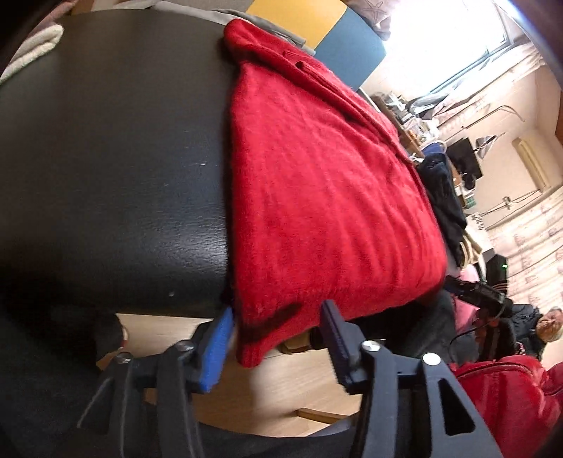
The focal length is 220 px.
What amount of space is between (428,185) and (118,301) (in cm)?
77.0

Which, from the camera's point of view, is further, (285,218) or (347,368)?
(285,218)

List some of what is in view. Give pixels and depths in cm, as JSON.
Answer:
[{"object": "black padded table", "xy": [105, 148], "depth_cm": 8.0}, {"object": "red sweater", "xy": [327, 197], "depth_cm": 15.1}]

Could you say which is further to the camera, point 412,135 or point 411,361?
point 412,135

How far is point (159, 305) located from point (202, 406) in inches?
31.52

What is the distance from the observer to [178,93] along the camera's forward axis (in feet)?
0.409

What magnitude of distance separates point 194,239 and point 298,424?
3.562 feet

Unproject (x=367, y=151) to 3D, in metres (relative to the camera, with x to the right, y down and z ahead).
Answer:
(0.108, -0.113, 0.226)

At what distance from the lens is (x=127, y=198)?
3.24 inches

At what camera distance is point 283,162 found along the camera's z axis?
0.467 feet

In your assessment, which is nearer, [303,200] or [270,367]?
[303,200]

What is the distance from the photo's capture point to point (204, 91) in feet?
0.465

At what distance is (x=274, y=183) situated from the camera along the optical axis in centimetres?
13.0

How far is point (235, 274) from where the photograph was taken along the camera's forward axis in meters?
0.106

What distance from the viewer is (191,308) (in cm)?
10.5

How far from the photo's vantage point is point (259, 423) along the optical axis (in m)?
0.691

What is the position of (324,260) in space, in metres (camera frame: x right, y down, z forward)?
(0.030, 0.009, 0.133)

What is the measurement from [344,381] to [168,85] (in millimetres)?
218
